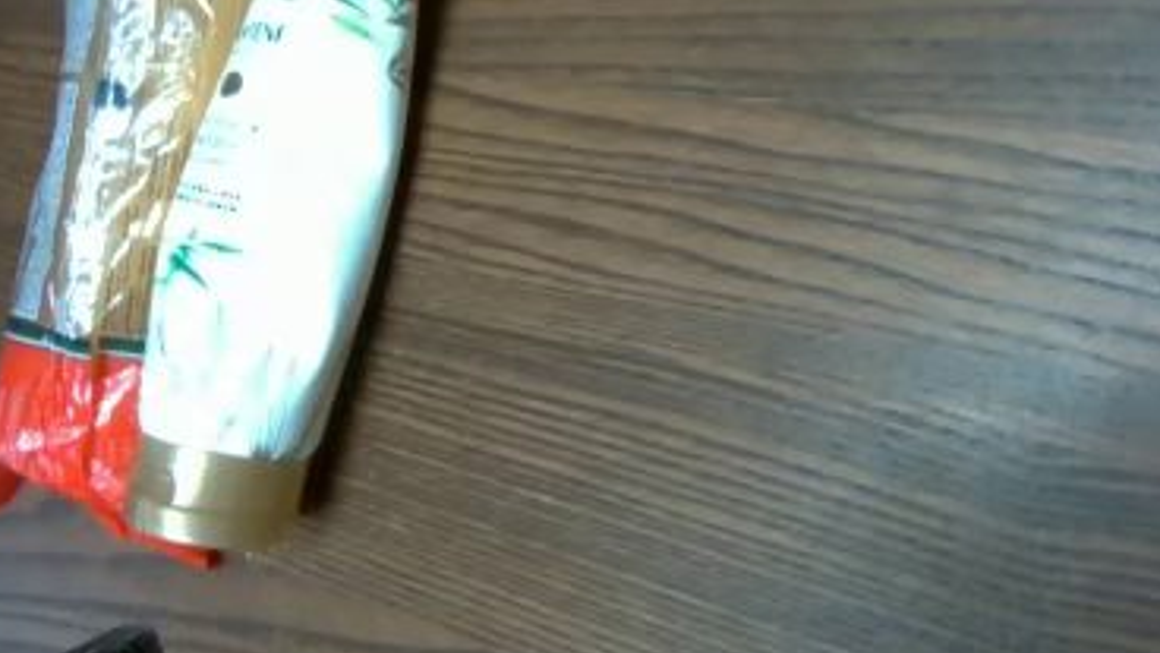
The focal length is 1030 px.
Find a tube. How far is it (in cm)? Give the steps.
Pixel: (282, 197)
Endpoints: (191, 156), (390, 206)
Size in pixels = √((390 − 191)² + (206 − 156)²) = 205 px
True size ≈ 5.8 cm
Depth = focal length × true size / size in pixels = 1030 × 5.8 / 205 = 29.1 cm
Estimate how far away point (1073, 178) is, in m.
0.240
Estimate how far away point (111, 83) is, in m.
0.311
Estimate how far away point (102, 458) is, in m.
0.311
